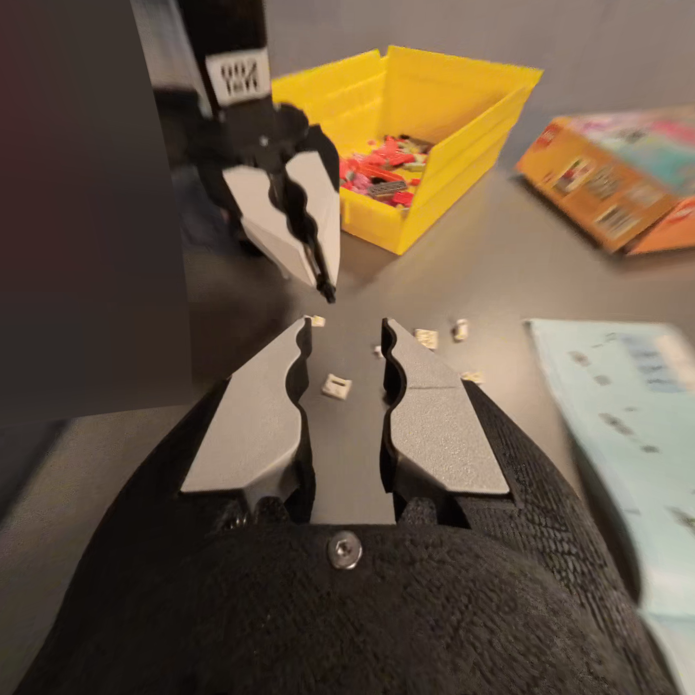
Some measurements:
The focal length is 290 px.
How much is the distance from the surface at (624, 384) to the white tile seen at (336, 385)? No need to be exact.

~22 centimetres

what is distance of the orange box seen at (601, 180) to the camera
No need to be exact.

~31 centimetres

camera to the surface at (161, 449) distance pls
No need to be exact.

~7 centimetres

Please determine whether the white tile seen at (336, 385) is closer to the camera than the surface at (643, 51). Answer yes or no.

Yes

Is the surface at (624, 384) or is the surface at (482, 136) the farther one from the camera?

The surface at (482, 136)

